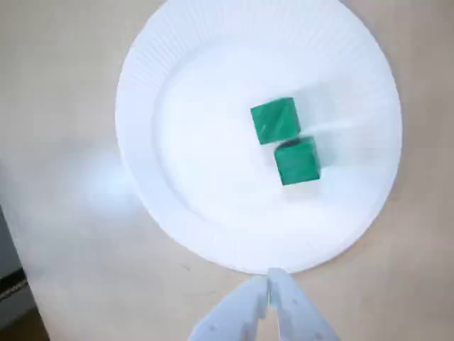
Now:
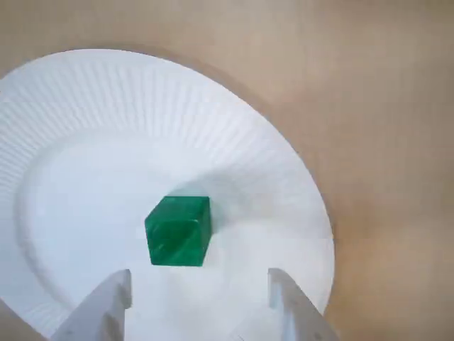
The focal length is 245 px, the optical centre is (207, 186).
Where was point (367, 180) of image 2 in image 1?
[415, 102]
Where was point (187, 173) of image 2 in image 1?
[256, 84]
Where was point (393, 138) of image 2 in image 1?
out of view
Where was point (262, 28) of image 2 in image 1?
out of view
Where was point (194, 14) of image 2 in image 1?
out of view
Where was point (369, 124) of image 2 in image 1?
out of view
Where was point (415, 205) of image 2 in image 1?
out of view
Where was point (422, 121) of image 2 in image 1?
out of view
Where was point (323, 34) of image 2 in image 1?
out of view
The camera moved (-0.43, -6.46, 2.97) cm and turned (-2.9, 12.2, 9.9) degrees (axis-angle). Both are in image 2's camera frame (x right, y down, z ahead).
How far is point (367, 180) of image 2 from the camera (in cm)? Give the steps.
Match in image 1: (415, 102)
Lens distortion: small
Corrected for the turn = (415, 102) rotated by (2.9, -12.2, -9.9) degrees = (326, 73)
Shift in y = 73 - 180 = -107 px
Pixels from centre = 73 - 186 = -113 px
Depth = (focal length * move down - pixels from centre * move ahead) / shift = (245 * (-6.46) - (-113) * 2.97) / (-107) = (-1582.7 - (-335.61)) / (-107) = -1247.09 / (-107) = 11.7 cm
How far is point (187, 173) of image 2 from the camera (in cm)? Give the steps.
Match in image 1: (256, 84)
Lens distortion: small
Corrected for the turn = (256, 84) rotated by (2.9, -12.2, -9.9) degrees = (185, 68)
Shift in y = 68 - 173 = -105 px
Pixels from centre = 68 - 186 = -118 px
Depth = (focal length * move down - pixels from centre * move ahead) / shift = (245 * (-6.46) - (-118) * 2.97) / (-105) = (-1582.7 - (-350.46)) / (-105) = -1232.24 / (-105) = 11.7 cm
